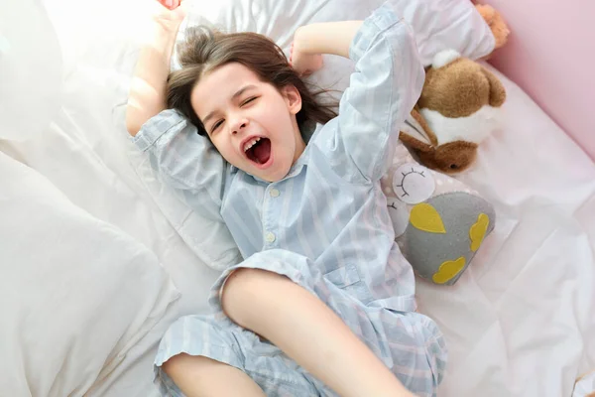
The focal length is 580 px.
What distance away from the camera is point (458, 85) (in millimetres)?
1103

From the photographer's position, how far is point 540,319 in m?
1.06

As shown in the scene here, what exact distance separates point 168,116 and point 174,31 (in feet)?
0.71

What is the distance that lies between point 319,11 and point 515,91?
0.47 meters

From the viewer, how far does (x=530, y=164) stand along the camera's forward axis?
120 cm

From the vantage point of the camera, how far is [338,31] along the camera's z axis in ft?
3.26

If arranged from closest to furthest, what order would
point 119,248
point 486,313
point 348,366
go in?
point 348,366
point 119,248
point 486,313

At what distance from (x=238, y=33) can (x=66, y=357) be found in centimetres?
63

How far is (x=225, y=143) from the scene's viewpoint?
99 centimetres

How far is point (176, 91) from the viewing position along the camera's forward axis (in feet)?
3.43

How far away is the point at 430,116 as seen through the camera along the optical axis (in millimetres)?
1149

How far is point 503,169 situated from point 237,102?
57 centimetres

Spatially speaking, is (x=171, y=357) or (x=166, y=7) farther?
(x=166, y=7)

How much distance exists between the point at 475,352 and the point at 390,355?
0.25 metres

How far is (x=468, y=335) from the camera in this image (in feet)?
3.40

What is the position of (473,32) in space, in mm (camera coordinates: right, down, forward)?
(368, -347, 1213)

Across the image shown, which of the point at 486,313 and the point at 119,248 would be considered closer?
the point at 119,248

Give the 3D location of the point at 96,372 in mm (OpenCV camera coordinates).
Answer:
(-299, 259, 864)

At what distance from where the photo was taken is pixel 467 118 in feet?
3.65

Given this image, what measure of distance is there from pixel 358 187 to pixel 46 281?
19.7 inches

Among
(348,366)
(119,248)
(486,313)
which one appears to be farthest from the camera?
(486,313)

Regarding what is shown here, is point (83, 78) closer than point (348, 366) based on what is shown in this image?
No

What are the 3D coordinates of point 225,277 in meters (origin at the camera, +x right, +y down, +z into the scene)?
(-0.11, 0.12, 0.87)
